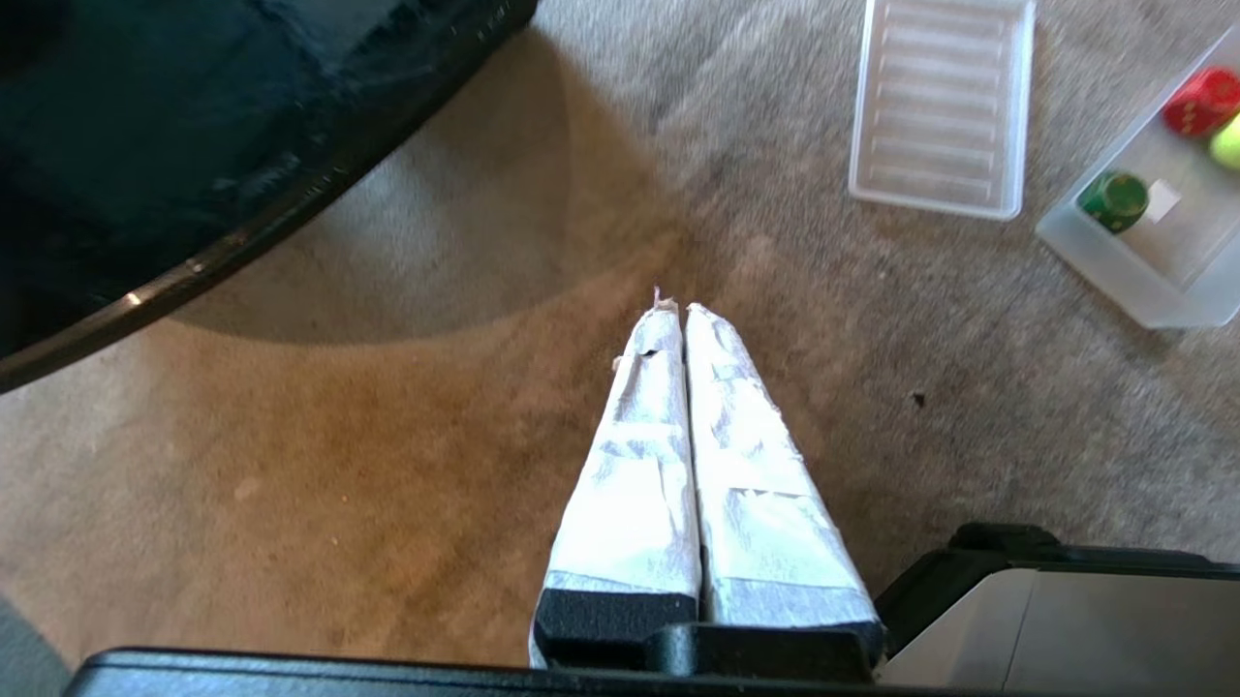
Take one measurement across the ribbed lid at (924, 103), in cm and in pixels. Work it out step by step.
Physical size ≈ 19.1 cm
Endpoints: (856, 98), (1028, 111)
Size in pixels = √((1028 − 856)² + (111 − 98)²) = 172 px
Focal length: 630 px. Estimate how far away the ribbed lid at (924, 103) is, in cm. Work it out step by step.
Distance = focal length × physical size ÷ size in pixels = 630 × 19.1 ÷ 172 = 70.0 cm
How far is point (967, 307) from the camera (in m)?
0.672
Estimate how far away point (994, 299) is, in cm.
67.3
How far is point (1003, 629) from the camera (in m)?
0.392
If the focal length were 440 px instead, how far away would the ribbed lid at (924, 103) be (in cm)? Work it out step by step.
Distance = focal length × physical size ÷ size in pixels = 440 × 19.1 ÷ 172 = 48.9 cm
